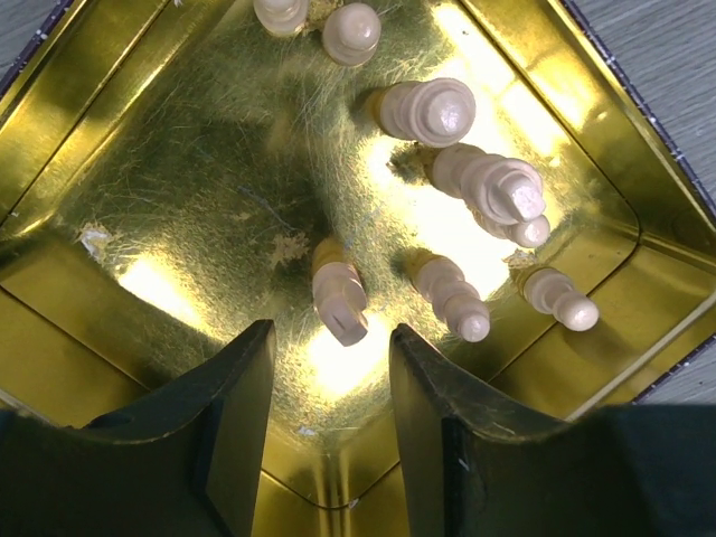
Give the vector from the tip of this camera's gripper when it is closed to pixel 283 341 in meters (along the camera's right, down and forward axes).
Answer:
(-0.019, 0.007, 0.030)

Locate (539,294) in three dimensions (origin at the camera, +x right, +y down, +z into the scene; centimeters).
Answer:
(6.3, 0.9, 17.1)

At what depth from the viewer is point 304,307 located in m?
0.176

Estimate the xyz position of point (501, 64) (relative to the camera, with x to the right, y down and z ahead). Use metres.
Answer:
(0.045, -0.065, 0.156)

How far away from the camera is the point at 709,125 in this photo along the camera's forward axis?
0.560 feet

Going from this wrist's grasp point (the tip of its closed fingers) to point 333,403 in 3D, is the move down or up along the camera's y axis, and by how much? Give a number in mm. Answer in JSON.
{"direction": "down", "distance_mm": 33}

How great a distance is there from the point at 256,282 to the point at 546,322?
0.109m

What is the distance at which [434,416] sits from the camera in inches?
3.04

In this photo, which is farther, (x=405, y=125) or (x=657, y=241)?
(x=657, y=241)

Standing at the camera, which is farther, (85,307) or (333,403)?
(333,403)

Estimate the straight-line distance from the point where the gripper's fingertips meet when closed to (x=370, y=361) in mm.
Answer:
42

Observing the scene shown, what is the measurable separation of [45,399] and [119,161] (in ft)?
0.251

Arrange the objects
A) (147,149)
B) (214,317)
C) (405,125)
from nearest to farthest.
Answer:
(405,125) < (147,149) < (214,317)

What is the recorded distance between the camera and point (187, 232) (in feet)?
0.532

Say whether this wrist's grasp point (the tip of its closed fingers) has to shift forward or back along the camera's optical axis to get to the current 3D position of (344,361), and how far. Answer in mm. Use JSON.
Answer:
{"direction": "forward", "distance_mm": 36}

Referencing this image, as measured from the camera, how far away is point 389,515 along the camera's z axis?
18.4cm

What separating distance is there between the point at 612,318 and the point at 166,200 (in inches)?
6.11

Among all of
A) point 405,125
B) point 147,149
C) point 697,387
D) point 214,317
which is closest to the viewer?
point 405,125

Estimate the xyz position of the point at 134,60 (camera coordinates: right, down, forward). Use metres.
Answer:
(-0.067, -0.062, 0.141)

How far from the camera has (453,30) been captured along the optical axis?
151 mm

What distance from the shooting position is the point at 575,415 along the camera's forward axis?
15.2 cm

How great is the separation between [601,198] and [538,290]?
3.9cm

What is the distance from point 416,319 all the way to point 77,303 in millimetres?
122

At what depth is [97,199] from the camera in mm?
155

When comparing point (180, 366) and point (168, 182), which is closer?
point (168, 182)

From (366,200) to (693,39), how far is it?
11.8cm

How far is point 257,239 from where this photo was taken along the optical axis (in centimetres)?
16.6
